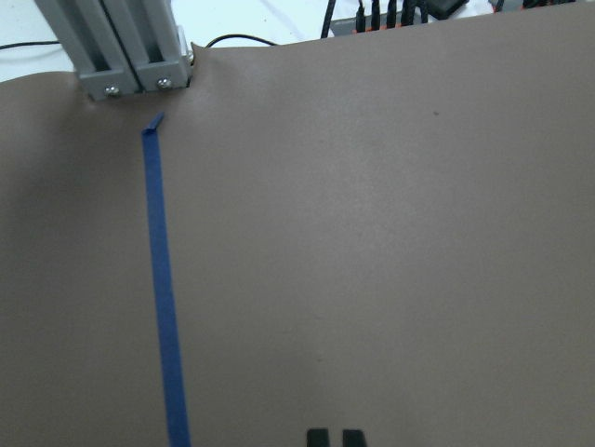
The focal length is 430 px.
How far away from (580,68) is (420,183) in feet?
0.516

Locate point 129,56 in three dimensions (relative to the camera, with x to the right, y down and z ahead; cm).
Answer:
(-10.0, -9.8, 25.5)

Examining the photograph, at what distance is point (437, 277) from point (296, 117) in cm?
13.4

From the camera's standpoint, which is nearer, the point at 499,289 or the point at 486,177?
the point at 499,289

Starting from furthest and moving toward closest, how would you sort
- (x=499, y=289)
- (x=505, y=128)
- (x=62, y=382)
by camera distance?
(x=505, y=128) → (x=499, y=289) → (x=62, y=382)

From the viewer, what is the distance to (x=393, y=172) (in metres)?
0.267

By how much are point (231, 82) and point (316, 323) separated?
17.1cm

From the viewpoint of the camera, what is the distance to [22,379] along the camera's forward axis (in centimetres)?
21.5

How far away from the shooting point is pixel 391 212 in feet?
0.839

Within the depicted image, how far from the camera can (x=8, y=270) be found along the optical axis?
23.7cm

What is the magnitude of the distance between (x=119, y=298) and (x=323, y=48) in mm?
213

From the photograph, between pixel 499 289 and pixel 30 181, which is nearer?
pixel 499 289

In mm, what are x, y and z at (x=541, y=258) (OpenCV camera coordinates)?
(139, 21, 246)

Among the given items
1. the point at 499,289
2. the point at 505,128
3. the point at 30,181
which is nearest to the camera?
the point at 499,289

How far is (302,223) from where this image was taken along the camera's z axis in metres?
0.252

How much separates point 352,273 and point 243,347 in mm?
72

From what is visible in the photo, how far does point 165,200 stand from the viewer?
10.09 inches

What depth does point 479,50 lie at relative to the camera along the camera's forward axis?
309 mm

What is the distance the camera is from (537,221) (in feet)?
0.837

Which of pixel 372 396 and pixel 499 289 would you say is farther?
pixel 499 289

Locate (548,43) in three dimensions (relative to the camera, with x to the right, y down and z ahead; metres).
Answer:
(0.183, -0.131, 0.313)

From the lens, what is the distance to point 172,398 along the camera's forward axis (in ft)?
0.699

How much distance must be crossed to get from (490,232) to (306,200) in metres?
0.109
